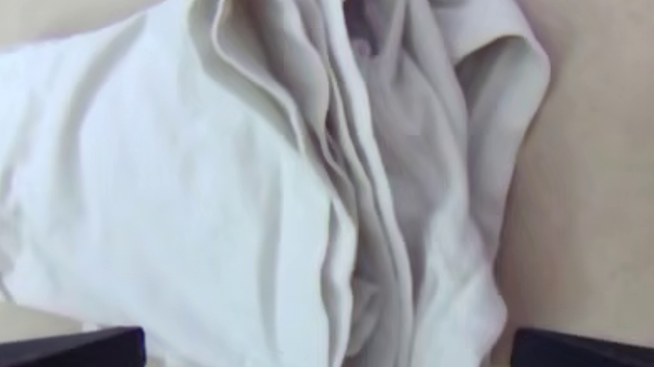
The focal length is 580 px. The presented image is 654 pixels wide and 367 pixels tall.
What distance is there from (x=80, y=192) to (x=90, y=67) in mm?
51

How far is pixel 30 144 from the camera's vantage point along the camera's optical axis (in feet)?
0.774

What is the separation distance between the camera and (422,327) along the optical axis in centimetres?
15.3

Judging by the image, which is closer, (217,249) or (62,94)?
(217,249)

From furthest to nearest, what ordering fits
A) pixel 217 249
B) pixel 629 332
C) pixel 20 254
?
pixel 20 254 → pixel 217 249 → pixel 629 332

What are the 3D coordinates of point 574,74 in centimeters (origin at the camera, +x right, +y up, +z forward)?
(7.5, 3.3, 16.0)

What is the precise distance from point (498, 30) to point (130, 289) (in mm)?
161

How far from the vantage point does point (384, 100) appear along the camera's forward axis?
0.507 feet

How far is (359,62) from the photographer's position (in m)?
0.151

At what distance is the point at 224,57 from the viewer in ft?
0.478

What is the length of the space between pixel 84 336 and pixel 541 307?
13.2 cm

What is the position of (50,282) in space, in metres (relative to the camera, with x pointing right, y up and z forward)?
(-0.132, -0.047, 0.249)

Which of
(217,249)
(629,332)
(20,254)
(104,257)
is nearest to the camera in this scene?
(629,332)

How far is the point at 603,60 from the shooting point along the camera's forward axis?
15.5 centimetres

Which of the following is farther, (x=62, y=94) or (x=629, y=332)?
(x=62, y=94)

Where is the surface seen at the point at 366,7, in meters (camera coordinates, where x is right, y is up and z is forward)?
(0.011, 0.051, 0.160)

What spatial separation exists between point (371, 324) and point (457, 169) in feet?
0.162

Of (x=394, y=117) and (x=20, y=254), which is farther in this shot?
(x=20, y=254)

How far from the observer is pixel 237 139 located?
0.172 metres

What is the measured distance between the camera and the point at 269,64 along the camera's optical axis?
15.2 cm

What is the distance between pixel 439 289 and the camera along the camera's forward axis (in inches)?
5.98

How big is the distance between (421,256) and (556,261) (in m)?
0.044

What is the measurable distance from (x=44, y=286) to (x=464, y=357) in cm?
20.4
